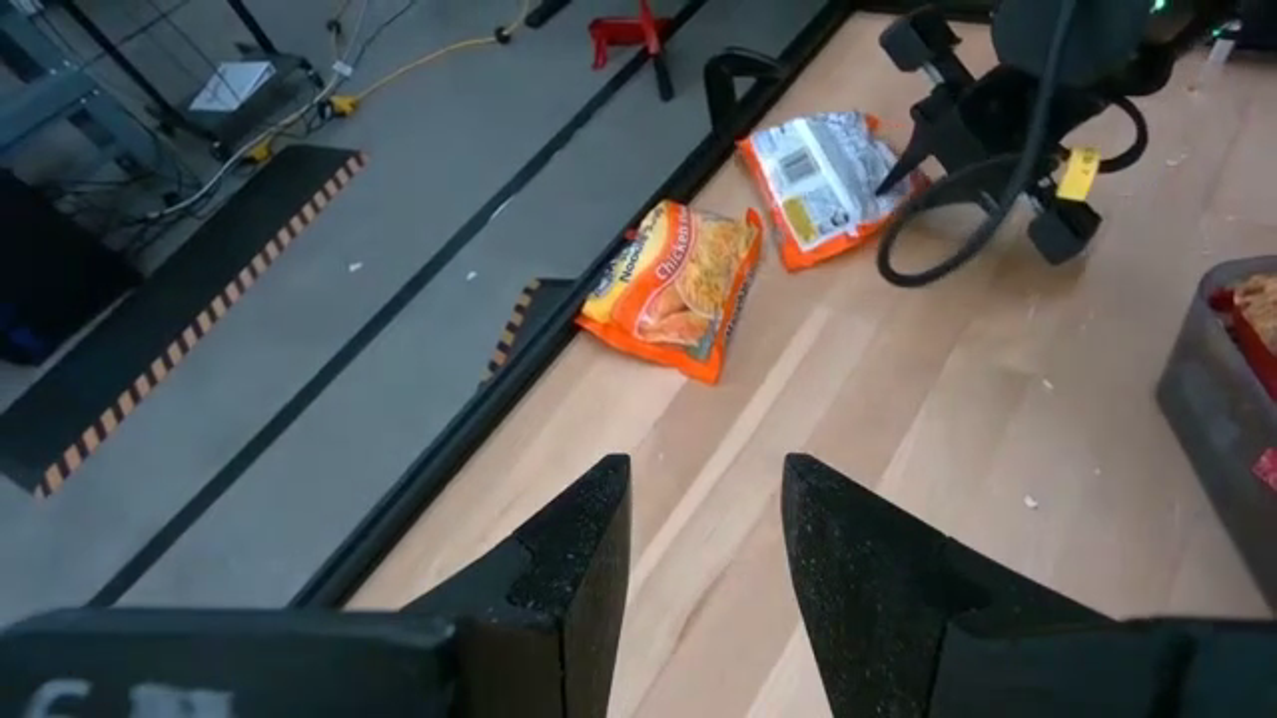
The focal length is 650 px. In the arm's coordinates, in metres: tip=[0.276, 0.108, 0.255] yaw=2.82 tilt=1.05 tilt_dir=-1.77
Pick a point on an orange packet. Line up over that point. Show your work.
Orange packet: at (667, 298)
Where the gripper would land: below the picture
Gap right in the picture ≈ -0.040 m
Gap up in the picture ≈ 0.266 m
Picture right, in the arm's axes = (cos(yaw), sin(yaw)) = (cos(2.82), sin(2.82)) = (-0.949, 0.316)
Picture up, in the arm's axes = (-sin(yaw), cos(yaw)) = (-0.316, -0.949)
Move = gap right × picture right + gap up × picture up = -0.040 × (-0.949, 0.316) + 0.266 × (-0.316, -0.949) = (-0.046, -0.265) m
Target = tip + move = (0.276, 0.108) + (-0.046, -0.265) = (0.230, -0.157) m
Distance to move = √((-0.046)² + (-0.265)²) = 0.269 m
Lined up already (within 0.02 m)? 0.269 ≥ 0.02, so no
